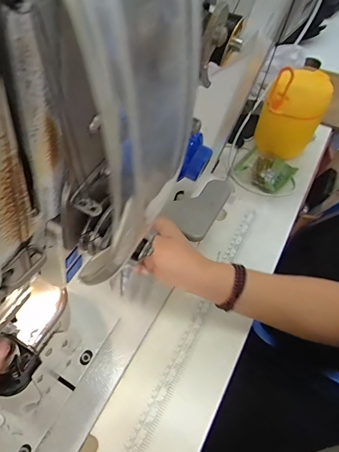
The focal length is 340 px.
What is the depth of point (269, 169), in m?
0.577
